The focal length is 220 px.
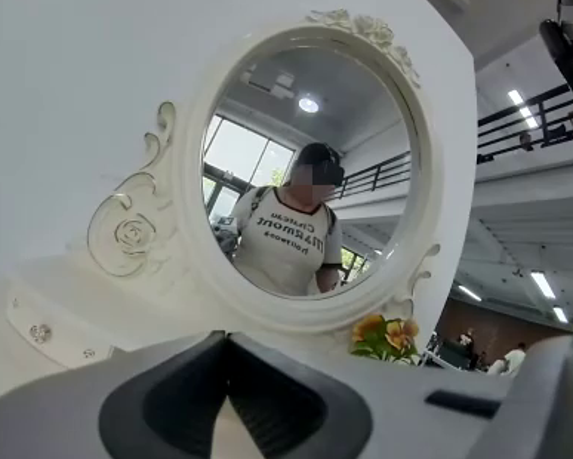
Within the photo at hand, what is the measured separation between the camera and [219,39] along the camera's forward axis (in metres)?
0.313

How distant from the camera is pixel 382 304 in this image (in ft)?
1.372

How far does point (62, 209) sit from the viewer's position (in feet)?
0.764

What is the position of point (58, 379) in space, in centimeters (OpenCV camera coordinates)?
(-6.6, 4.9, 3.8)

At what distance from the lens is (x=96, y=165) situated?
25.3 cm

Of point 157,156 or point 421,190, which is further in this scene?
point 421,190

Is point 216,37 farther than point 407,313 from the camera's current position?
No

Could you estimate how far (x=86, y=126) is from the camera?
0.239 metres

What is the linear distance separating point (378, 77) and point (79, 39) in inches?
25.34

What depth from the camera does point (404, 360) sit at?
333 mm

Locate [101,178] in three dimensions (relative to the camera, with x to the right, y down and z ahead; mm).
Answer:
(-278, -80, 257)

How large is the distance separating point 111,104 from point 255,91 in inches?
10.36

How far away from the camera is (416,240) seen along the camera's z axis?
0.440m

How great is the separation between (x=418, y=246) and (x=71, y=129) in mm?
667

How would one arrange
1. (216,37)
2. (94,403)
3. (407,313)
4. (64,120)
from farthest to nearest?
(407,313), (216,37), (64,120), (94,403)

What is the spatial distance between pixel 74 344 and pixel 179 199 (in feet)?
0.795

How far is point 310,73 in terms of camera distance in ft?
1.438

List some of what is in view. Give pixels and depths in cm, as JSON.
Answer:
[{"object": "crystal knob", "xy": [39, 332], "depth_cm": 14.4}]
